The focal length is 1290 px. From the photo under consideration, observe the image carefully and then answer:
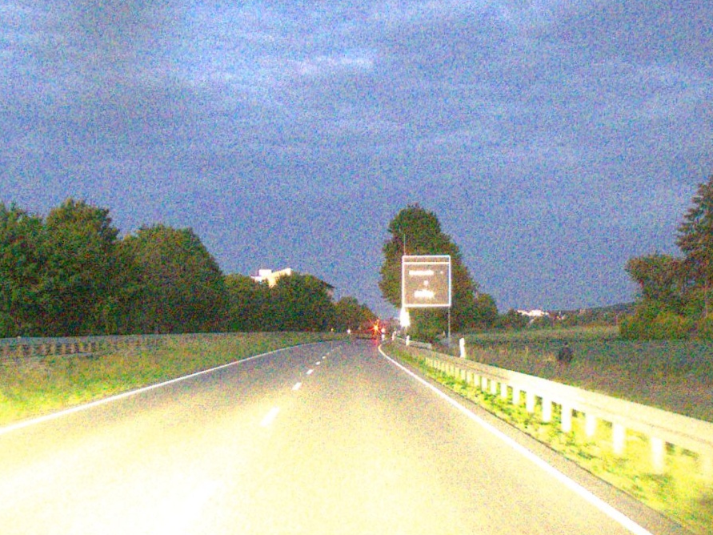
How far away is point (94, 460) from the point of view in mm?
14512

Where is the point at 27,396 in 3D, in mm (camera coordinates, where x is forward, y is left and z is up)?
(23660, 6009, -2239)

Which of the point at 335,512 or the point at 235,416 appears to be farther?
the point at 235,416

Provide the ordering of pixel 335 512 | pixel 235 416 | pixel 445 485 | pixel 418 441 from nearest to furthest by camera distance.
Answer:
pixel 335 512, pixel 445 485, pixel 418 441, pixel 235 416

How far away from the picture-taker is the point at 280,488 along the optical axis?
40.3 feet

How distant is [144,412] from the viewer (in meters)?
22.7

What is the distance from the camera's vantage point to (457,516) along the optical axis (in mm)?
10531

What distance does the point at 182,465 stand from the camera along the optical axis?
14.1 m

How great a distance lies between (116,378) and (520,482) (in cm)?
1961

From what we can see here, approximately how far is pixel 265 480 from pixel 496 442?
17.4 ft

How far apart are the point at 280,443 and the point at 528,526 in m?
7.54

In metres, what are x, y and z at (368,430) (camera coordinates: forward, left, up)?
(19.24, -0.18, -2.33)

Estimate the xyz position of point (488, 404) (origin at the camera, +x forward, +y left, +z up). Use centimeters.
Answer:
(2629, -269, -265)

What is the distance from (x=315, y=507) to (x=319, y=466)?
3.44 metres

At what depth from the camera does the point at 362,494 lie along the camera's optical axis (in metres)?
11.9

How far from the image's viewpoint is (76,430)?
1836 centimetres

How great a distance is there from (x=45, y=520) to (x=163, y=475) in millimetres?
3243

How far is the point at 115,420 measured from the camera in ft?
67.3

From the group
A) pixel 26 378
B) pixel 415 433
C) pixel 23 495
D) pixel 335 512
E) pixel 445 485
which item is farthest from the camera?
pixel 26 378

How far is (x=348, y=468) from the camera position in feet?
46.0

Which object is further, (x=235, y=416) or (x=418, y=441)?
(x=235, y=416)

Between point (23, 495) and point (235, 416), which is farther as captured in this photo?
point (235, 416)

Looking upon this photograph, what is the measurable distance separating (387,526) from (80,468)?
16.2ft
